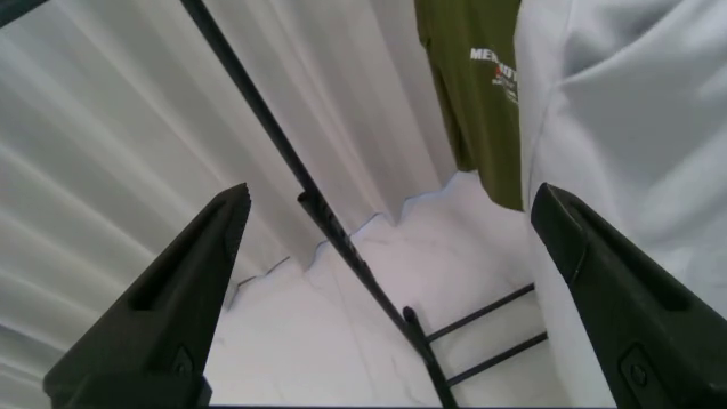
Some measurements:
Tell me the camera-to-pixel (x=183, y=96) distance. 104.8 cm
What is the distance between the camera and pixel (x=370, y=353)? 118.6 cm
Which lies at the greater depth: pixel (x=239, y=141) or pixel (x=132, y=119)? pixel (x=239, y=141)
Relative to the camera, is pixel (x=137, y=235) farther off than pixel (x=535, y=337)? yes
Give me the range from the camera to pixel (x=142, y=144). 107.1 cm
